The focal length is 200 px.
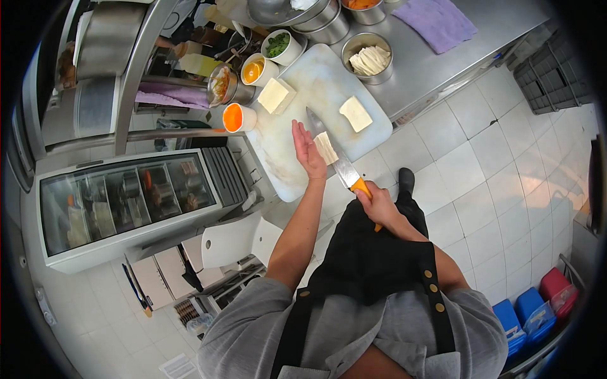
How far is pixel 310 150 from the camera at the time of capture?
46.1 centimetres

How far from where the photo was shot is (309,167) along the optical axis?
1.493 ft

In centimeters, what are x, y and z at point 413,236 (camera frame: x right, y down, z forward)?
(23.5, 11.2, 36.7)

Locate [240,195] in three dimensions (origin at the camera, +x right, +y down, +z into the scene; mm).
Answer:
(-530, 92, 1563)

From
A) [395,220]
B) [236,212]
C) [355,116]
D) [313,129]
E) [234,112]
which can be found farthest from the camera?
[236,212]

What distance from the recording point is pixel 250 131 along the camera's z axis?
629 millimetres

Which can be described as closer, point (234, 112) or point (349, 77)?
point (349, 77)

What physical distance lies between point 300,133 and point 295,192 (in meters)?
0.184

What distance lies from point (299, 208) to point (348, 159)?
0.566 feet

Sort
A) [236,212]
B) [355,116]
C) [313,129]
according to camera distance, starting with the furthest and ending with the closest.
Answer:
[236,212], [313,129], [355,116]

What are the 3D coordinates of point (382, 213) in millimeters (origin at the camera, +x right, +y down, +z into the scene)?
(175, 66, 412)

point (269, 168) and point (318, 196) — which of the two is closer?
point (318, 196)

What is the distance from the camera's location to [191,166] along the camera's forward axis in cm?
142.3

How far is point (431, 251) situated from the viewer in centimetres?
27.8

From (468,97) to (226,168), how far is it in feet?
6.222

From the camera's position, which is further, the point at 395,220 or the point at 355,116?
the point at 355,116

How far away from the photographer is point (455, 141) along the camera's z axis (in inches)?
37.94

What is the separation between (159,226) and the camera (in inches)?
40.93

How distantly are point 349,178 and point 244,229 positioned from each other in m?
0.934

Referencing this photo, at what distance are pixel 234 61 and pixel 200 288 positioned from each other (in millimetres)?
1257

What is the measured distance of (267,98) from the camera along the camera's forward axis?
1.676 feet

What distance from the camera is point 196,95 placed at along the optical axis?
59.6 cm

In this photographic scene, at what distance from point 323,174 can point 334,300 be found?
11.79 inches
